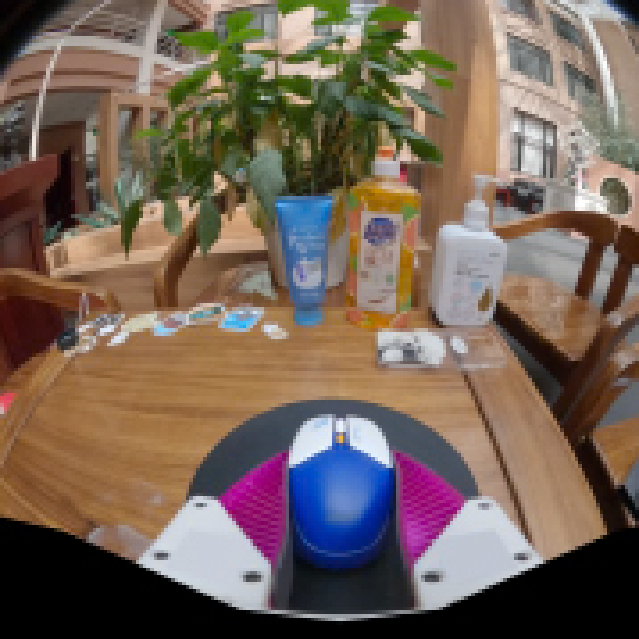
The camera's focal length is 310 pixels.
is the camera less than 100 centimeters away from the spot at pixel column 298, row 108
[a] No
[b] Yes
b

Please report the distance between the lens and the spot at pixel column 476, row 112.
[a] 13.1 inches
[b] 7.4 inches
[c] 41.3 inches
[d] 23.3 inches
c

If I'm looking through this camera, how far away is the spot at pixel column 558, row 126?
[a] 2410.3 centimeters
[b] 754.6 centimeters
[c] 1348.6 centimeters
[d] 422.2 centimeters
d

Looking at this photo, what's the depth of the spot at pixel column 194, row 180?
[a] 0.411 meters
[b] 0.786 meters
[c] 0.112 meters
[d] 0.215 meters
b

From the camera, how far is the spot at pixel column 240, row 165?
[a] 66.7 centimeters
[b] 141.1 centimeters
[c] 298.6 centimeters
a

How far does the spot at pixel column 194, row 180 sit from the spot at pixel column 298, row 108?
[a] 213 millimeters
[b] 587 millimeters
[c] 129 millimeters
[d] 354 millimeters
d

